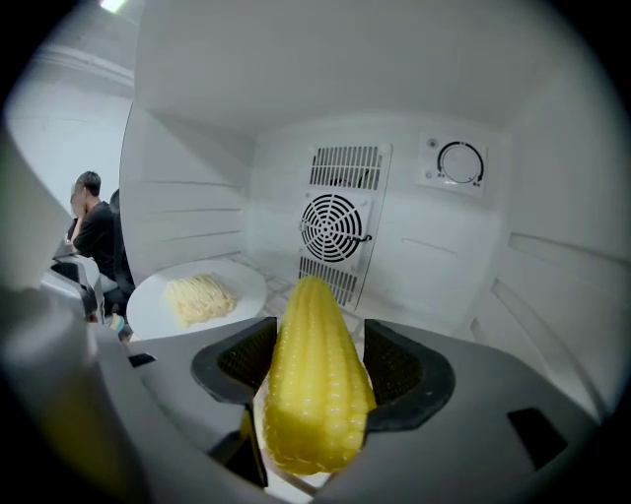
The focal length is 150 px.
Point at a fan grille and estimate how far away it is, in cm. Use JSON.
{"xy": [334, 227], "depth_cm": 15.9}
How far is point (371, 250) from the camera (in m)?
0.148
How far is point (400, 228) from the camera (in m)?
0.129
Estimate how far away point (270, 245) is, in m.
0.239
